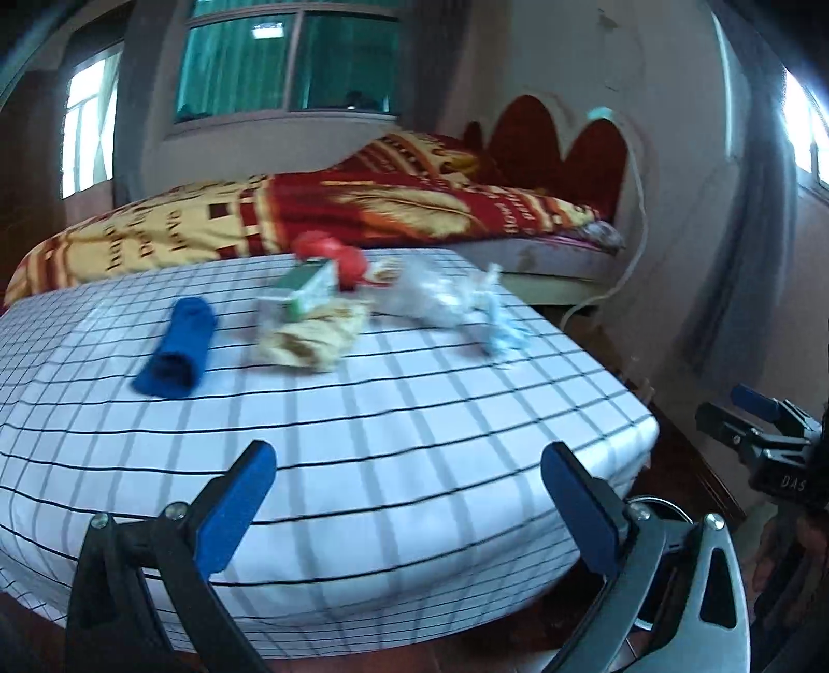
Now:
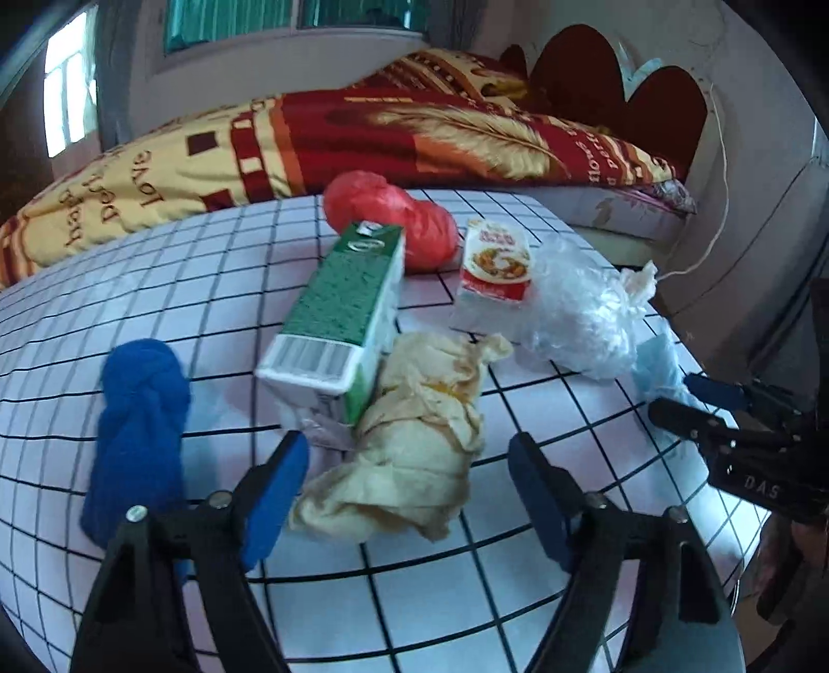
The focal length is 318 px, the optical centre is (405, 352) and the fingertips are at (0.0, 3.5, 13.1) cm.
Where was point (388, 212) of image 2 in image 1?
[327, 251]
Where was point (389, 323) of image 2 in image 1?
[322, 300]
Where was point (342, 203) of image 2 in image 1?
[301, 246]
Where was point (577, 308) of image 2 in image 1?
[418, 284]
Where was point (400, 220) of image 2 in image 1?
[334, 255]
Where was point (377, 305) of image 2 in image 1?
[311, 281]
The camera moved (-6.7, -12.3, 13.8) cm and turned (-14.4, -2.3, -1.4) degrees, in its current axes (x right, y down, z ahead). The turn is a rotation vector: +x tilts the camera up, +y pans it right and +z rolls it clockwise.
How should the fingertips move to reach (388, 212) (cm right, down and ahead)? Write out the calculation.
Same point in image 1: (327, 251)
Lens distortion: small
Without the rotation = (327, 251) rotated by (14.4, 2.3, 1.4) degrees = (336, 153)
Shift in y = 153 - 212 = -59 px
Pixels from centre = 153 - 352 = -199 px
Depth = (focal length * move down - pixels from centre * move ahead) / shift = (318 * (-12.3) - (-199) * 13.8) / (-59) = (-3911.4 - (-2746.2)) / (-59) = -1165.2 / (-59) = 19.7 cm
Right of the camera ~ -1.2 cm
Down from the camera ~ -9.3 cm
Offset = (right, down, depth) - fingertips = (-1.2, -9.3, 19.7) - (0.0, 3.5, 13.1) = (-1.2, -12.8, 6.6) cm
Would the fingertips close on that exact spot? no
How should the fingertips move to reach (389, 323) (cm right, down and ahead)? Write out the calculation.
Same point in image 1: (322, 300)
Lens distortion: small
Without the rotation = (322, 300) rotated by (14.4, 2.3, 1.4) degrees = (332, 211)
Shift in y = 211 - 323 = -112 px
Pixels from centre = 211 - 352 = -141 px
Depth = (focal length * move down - pixels from centre * move ahead) / shift = (318 * (-12.3) - (-141) * 13.8) / (-112) = (-3911.4 - (-1945.8)) / (-112) = -1965.6 / (-112) = 17.6 cm
Right of the camera = (x - centre x) * depth / focal length = (389 - 405) * 17.6 / 318 = -0.9 cm
Down from the camera = (y - centre y) * depth / focal length = (323 - 352) * 17.6 / 318 = -1.6 cm
Offset = (right, down, depth) - fingertips = (-0.9, -1.6, 17.6) - (0.0, 3.5, 13.1) = (-0.9, -5.1, 4.5) cm
Would the fingertips close on that exact spot? no
